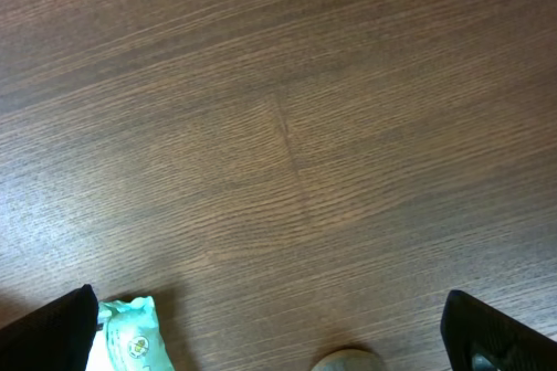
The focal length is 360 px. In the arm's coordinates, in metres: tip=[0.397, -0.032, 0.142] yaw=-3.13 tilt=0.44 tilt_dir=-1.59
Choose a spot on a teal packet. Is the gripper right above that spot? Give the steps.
Teal packet: at (138, 358)
Spot straight below the gripper: (267, 229)
Gap right in the picture ≈ -0.077 m
Gap up in the picture ≈ -0.073 m
Picture right, in the arm's axes = (cos(yaw), sin(yaw)) = (cos(-3.13), sin(-3.13)) = (-1.000, -0.012)
Picture up, in the arm's axes = (-sin(yaw), cos(yaw)) = (0.012, -1.000)
Move = gap right × picture right + gap up × picture up = -0.077 × (-1.000, -0.012) + (-0.073) × (0.012, -1.000) = (0.076, 0.074) m
Goal = tip + move = (0.397, -0.032) + (0.076, 0.074) = (0.473, 0.042) m
Length of the move = √(0.076² + 0.074²) = 0.106 m
Lined up (within 0.02 m)? 0.106 ≥ 0.02, so no
